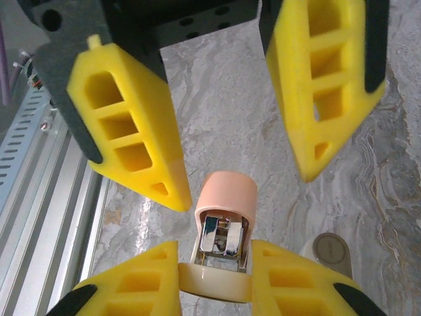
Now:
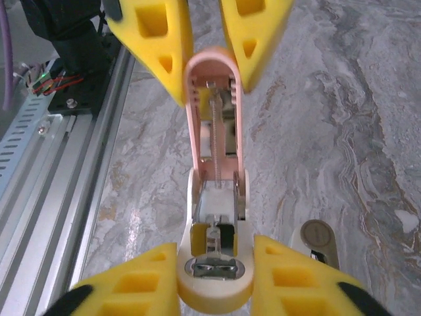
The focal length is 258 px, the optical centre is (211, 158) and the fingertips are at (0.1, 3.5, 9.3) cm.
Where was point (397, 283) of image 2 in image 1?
[415, 301]
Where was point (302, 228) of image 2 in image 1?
[315, 241]
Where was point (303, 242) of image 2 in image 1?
[315, 257]
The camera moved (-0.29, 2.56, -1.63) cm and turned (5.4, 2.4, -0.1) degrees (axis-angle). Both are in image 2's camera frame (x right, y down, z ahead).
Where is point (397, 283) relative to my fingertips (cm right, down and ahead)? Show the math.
In image 1: (415, 301)
Lens distortion: small
With the camera's turn undone = (415, 301) rotated by (-5.4, -2.4, 0.1) degrees = (409, 330)
Disparity in y = 330 - 283 = 47 px
Pixels from centre = 330 - 158 = 172 px
Depth = (focal length * move down - pixels from centre * move ahead) / disparity = (258 * 2.56 - 172 * (-1.63)) / 47 = (660.48 - (-280.36)) / 47 = 940.84 / 47 = 20.0 cm
Right of the camera: about 14.6 cm
Down from the camera: about 9.8 cm
From the fingertips = (right, down, depth) - fingertips = (14.6, 9.8, 20.0) - (0.1, 3.5, 9.3) = (14.5, 6.3, 10.7) cm
Between the fingers? no
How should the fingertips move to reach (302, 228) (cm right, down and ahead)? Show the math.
In image 1: (315, 241)
Lens distortion: small
With the camera's turn undone = (315, 241) rotated by (-5.4, -2.4, 0.1) degrees = (306, 267)
Disparity in y = 267 - 228 = 39 px
Pixels from centre = 267 - 158 = 109 px
Depth = (focal length * move down - pixels from centre * move ahead) / disparity = (258 * 2.56 - 109 * (-1.63)) / 39 = (660.48 - (-177.67)) / 39 = 838.15 / 39 = 21.5 cm
Right of the camera = (x - centre x) * depth / focal length = (302 - 211) * 21.5 / 258 = 7.6 cm
Down from the camera = (y - centre y) * depth / focal length = (228 - 158) * 21.5 / 258 = 5.8 cm
From the fingertips = (right, down, depth) - fingertips = (7.6, 5.8, 21.5) - (0.1, 3.5, 9.3) = (7.5, 2.3, 12.2) cm
Between the fingers? no
